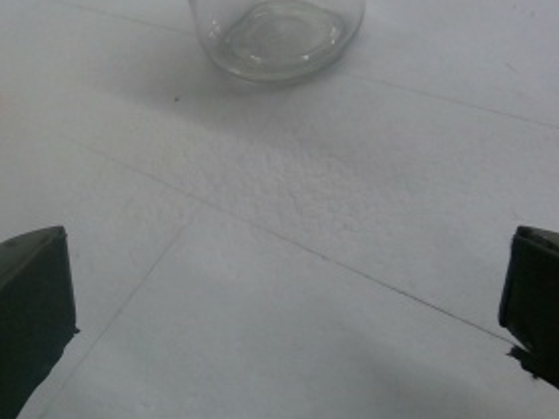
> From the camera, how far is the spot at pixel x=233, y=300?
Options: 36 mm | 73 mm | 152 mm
152 mm
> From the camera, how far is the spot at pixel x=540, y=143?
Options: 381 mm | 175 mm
175 mm
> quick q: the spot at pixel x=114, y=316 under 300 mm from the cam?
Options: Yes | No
Yes
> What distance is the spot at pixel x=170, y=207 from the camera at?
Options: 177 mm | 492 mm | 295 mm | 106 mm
177 mm
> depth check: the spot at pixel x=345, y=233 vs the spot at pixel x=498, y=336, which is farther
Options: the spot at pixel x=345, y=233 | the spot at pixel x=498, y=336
the spot at pixel x=345, y=233
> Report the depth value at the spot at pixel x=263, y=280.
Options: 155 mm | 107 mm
155 mm
